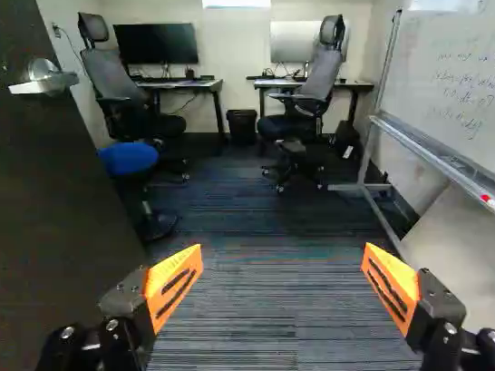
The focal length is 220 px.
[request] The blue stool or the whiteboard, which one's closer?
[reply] The whiteboard.
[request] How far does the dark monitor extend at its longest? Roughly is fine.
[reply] 0.8 m.
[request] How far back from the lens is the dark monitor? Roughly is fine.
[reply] 2.3 m.
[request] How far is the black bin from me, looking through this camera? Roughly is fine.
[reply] 2.7 m.
